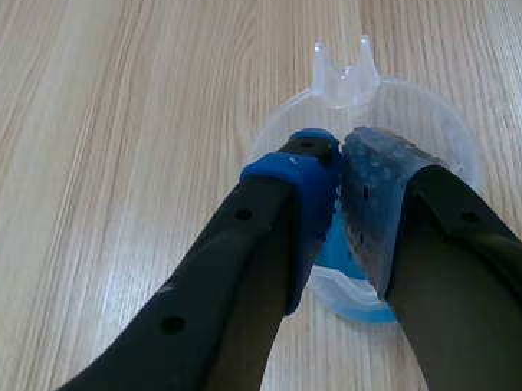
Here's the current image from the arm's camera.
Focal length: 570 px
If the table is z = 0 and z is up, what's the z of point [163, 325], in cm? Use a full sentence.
Measured up from the table, point [163, 325] is at 21.1 cm.
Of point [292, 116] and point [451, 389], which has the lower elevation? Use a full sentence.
Of point [292, 116] and point [451, 389], point [292, 116] is lower.
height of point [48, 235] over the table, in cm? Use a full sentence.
Measured up from the table, point [48, 235] is at 0.0 cm.
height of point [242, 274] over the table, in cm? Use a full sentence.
Relative to the table, the height of point [242, 274] is 20.4 cm.
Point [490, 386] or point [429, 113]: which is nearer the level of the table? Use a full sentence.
Of point [490, 386] and point [429, 113], point [429, 113] is lower.
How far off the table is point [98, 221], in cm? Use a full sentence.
Point [98, 221] is 0.0 cm above the table.
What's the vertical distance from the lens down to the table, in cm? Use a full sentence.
The lens's height over the table is 27.2 cm.
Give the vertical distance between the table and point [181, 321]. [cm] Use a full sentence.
Point [181, 321] is 21.0 cm above the table.
